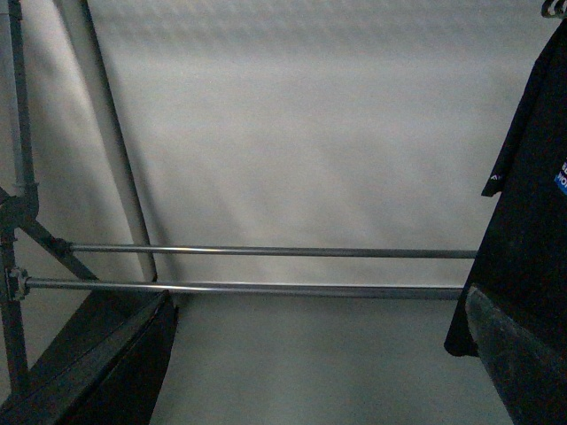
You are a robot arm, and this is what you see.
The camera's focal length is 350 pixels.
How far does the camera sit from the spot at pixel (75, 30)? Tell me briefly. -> The depth of the spot at pixel (75, 30) is 100.7 cm.
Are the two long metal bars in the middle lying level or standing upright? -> They are lying level, running side to side.
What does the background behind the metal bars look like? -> It is a plain, pale surface with a greyer area lower down.
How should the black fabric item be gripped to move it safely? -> Gently, by a fold or edge
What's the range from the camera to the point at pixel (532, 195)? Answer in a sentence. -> The point at pixel (532, 195) is at a depth of 62.8 cm.
